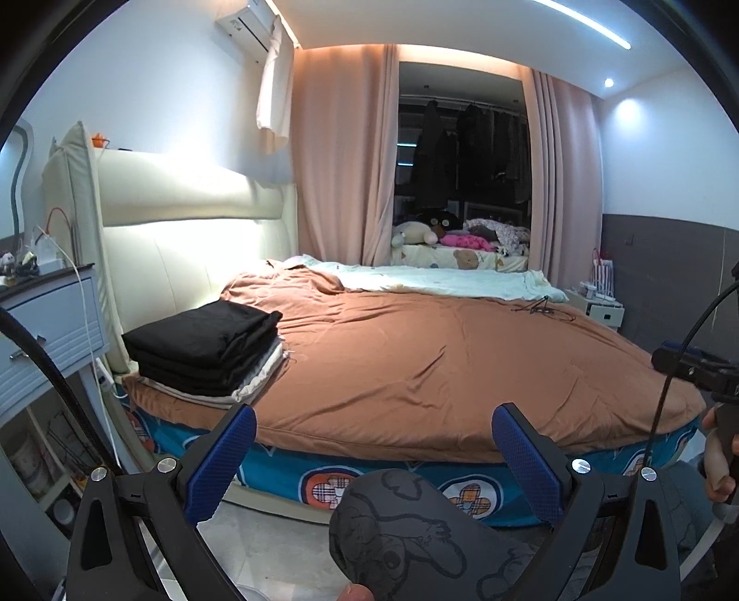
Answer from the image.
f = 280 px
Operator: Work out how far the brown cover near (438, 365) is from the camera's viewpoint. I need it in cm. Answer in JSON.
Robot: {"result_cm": 69.0}
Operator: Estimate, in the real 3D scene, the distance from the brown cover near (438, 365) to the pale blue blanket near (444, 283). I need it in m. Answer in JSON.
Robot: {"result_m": 0.902}
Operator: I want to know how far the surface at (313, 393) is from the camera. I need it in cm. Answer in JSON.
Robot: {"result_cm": 54.5}
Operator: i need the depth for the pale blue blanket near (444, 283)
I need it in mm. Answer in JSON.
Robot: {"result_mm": 1504}
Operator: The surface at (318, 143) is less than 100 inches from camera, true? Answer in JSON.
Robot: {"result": true}
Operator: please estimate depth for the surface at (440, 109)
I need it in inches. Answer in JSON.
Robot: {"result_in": 83.9}
